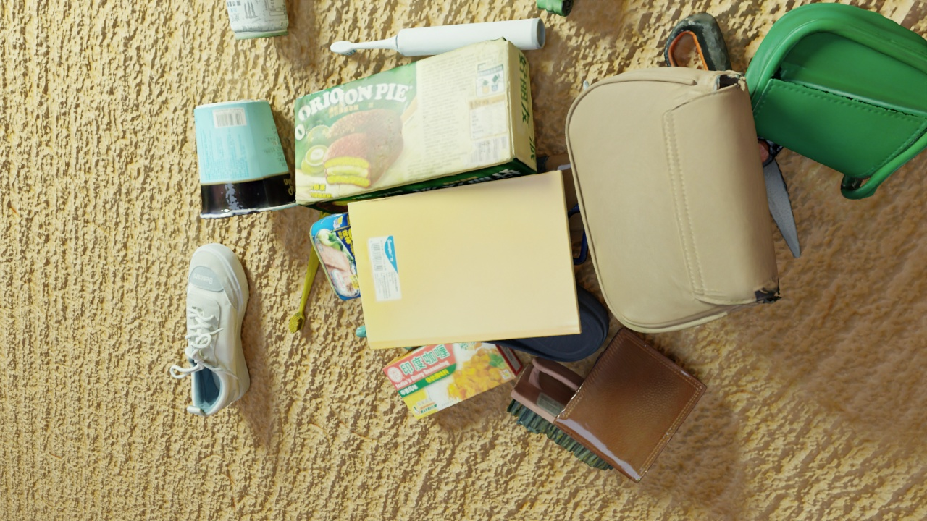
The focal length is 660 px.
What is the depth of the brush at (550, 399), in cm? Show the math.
Opposite edges: (507, 408), (611, 469)
Physical size across the line of sight ~ 12.8 cm
Apparent size = sqrt((611 - 507)**2 + (469 - 408)**2) = 121 px
Distance from the camera = focal length * physical size / apparent size = 660 * 12.8 / 121 = 69.8 cm
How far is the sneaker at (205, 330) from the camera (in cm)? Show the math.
Opposite edges: (208, 244), (210, 415)
Physical size across the line of sight ~ 22.5 cm
Apparent size = sqrt((210 - 208)**2 + (415 - 244)**2) = 171 px
Distance from the camera = focal length * physical size / apparent size = 660 * 22.5 / 171 = 86.8 cm
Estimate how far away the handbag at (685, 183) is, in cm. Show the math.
Opposite edges: (646, 67), (700, 324)
Physical size across the line of sight ~ 20.4 cm
Apparent size = sqrt((700 - 646)**2 + (324 - 67)**2) = 263 px
Distance from the camera = focal length * physical size / apparent size = 660 * 20.4 / 263 = 51.2 cm
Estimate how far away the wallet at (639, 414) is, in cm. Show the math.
Opposite edges: (665, 356), (594, 453)
Physical size across the line of sight ~ 12.0 cm
Apparent size = sqrt((665 - 594)**2 + (453 - 356)**2) = 120 px
Distance from the camera = focal length * physical size / apparent size = 660 * 12.0 / 120 = 66.0 cm
